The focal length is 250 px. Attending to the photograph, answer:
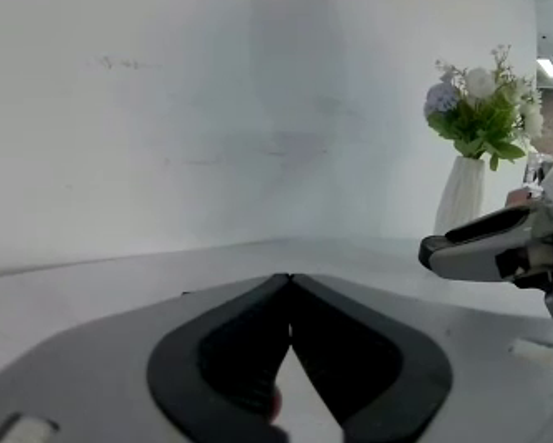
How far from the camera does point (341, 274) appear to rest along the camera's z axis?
42.2 centimetres

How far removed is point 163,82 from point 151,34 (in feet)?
0.254

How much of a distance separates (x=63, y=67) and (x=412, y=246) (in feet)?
2.331

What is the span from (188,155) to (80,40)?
0.805 ft

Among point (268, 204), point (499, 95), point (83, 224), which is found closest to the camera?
point (499, 95)

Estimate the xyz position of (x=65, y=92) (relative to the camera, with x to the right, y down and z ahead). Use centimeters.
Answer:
(-31.5, -16.9, 27.3)

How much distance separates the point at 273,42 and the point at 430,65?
1.510 feet

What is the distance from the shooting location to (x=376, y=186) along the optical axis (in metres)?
0.577

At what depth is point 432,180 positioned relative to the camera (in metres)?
0.669

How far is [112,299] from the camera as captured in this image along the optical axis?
0.322 m

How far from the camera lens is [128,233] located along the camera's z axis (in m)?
0.398

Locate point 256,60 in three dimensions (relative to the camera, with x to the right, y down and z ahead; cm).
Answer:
(-3.6, -26.5, 35.7)

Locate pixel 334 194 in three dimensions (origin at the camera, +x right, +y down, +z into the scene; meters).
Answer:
(0.126, -0.055, 0.533)

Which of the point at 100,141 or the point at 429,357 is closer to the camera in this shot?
the point at 429,357

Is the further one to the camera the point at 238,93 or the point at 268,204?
the point at 268,204

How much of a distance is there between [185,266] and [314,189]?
28.4 centimetres

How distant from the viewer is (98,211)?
0.365 m

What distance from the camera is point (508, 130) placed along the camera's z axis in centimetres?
26.0

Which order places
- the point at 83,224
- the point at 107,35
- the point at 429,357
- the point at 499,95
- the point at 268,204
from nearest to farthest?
the point at 429,357 < the point at 499,95 < the point at 107,35 < the point at 83,224 < the point at 268,204

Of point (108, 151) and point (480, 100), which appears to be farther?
point (108, 151)

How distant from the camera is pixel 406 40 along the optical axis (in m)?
0.447

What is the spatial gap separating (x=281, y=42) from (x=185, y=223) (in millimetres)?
361

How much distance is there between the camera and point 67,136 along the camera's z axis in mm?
301
